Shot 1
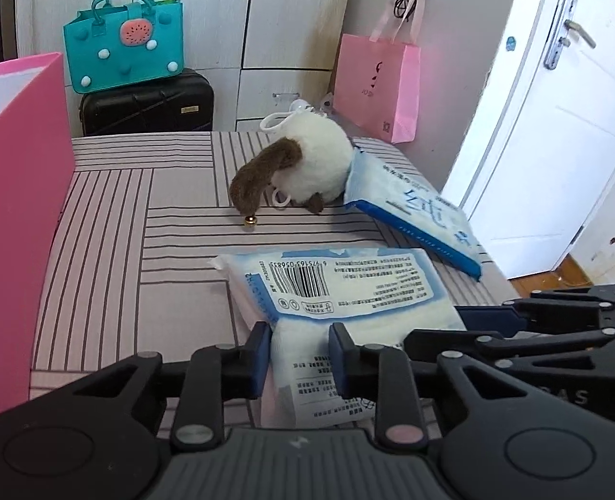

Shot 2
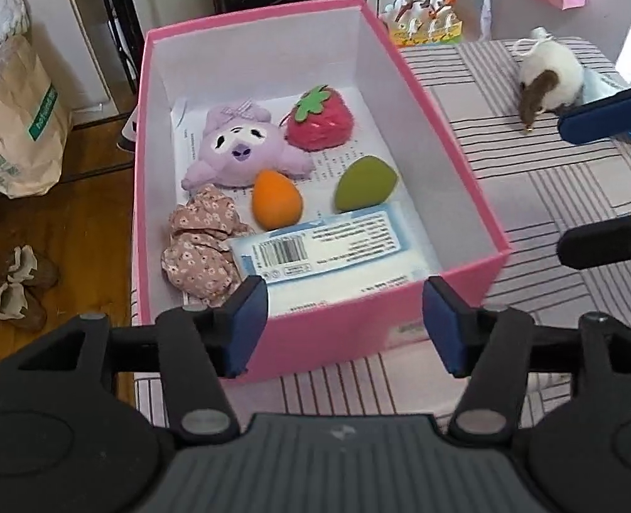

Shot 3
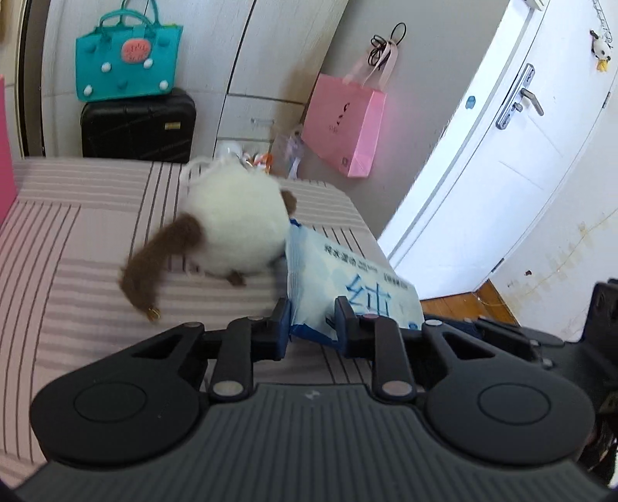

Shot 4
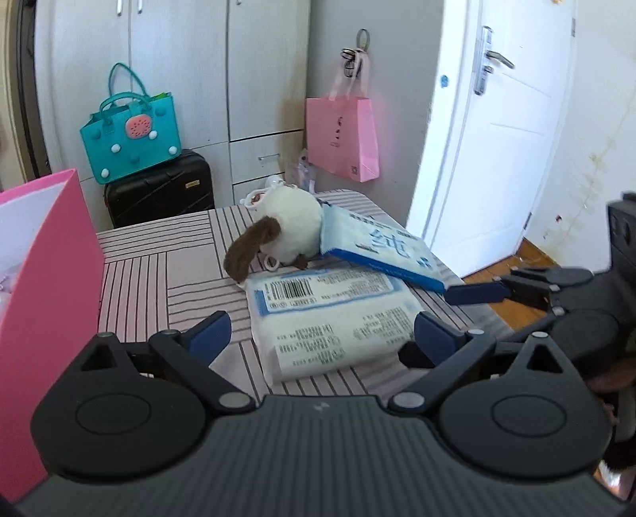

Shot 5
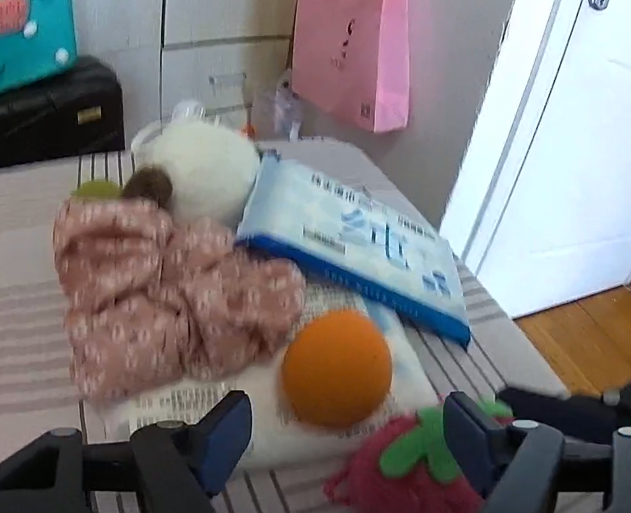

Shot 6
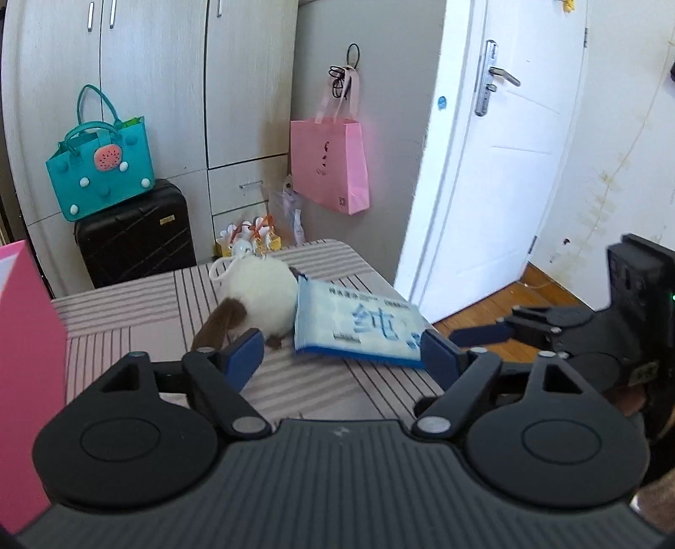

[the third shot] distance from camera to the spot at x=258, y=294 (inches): 7.6
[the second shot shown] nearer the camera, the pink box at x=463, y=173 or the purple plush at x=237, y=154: pink box
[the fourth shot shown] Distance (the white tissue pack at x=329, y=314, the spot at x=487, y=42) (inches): 34.1
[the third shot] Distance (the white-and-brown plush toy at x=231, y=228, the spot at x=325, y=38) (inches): 41.9
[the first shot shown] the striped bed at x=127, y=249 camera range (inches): 8.6
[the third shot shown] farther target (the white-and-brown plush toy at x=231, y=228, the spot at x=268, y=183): spot at x=268, y=183
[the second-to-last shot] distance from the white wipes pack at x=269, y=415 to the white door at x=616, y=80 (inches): 37.3
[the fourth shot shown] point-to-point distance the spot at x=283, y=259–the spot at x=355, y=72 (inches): 31.2
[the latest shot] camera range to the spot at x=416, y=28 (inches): 23.1
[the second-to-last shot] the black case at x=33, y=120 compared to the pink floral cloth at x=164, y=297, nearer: pink floral cloth
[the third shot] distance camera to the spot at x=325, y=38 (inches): 35.6
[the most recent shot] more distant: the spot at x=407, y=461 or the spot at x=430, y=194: spot at x=430, y=194
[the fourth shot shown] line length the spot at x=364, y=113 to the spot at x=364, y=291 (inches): 27.8
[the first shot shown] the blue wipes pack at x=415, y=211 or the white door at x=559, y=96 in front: blue wipes pack
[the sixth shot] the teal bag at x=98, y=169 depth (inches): 23.7
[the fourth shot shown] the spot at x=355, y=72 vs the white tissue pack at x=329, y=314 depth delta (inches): 23.6
